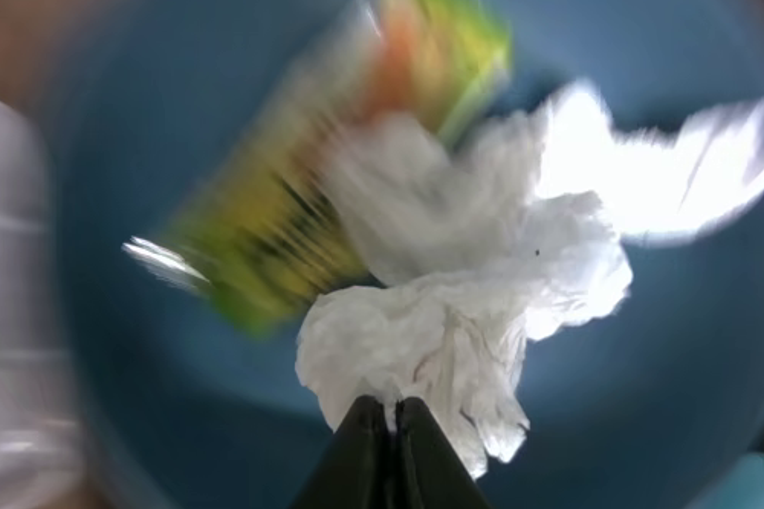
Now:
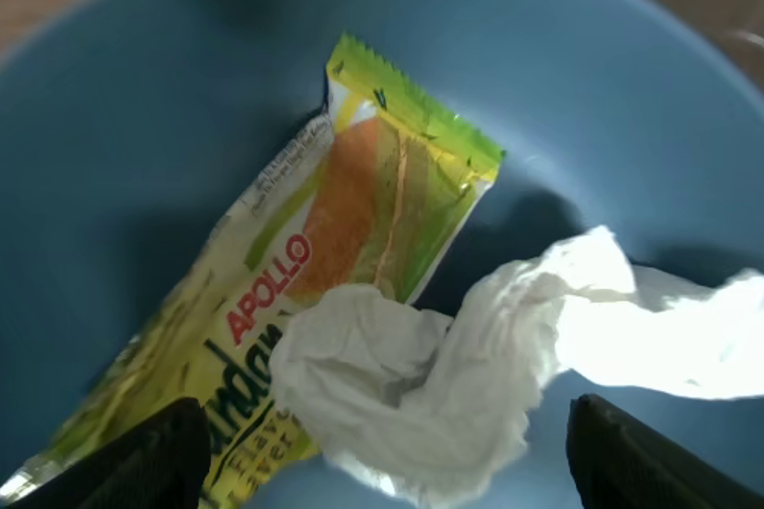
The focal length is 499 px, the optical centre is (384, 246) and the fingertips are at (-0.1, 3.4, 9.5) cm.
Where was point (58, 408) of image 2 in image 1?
[177, 195]
